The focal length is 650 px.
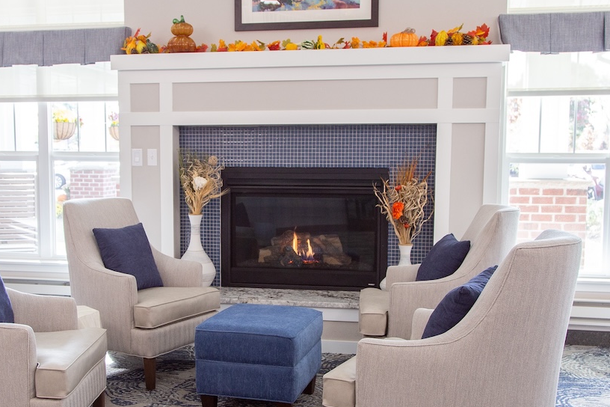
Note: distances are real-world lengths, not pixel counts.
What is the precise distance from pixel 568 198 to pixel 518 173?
1.25 feet

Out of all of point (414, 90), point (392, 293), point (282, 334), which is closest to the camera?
point (282, 334)

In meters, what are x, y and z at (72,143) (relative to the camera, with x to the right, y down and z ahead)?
(-1.82, -0.47, 4.99)

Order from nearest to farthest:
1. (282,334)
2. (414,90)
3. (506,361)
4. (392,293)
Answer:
(506,361), (282,334), (392,293), (414,90)

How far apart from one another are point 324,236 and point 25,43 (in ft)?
8.61

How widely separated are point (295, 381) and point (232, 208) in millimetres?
2074

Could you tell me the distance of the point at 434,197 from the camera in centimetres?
447

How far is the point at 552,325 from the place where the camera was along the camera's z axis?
2.02 meters

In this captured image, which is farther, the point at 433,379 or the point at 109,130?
the point at 109,130

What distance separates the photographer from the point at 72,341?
2.64 m

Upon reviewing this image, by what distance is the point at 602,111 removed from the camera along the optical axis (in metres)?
4.60

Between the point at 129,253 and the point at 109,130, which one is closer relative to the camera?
the point at 129,253

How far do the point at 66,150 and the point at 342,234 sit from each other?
2247 mm

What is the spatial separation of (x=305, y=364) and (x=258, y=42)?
2454mm

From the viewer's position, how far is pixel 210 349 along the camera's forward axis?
2920mm

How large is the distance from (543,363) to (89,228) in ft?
8.62

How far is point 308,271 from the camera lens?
465cm

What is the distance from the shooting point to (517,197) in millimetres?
4717

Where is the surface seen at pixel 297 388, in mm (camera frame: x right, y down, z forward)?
(-35, 839, 2896)

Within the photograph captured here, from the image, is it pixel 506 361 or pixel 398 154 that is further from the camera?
pixel 398 154

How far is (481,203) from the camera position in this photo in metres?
4.34

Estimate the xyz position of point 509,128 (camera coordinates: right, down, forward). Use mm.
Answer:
(1422, -519, 4665)

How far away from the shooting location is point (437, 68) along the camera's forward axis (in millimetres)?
4309
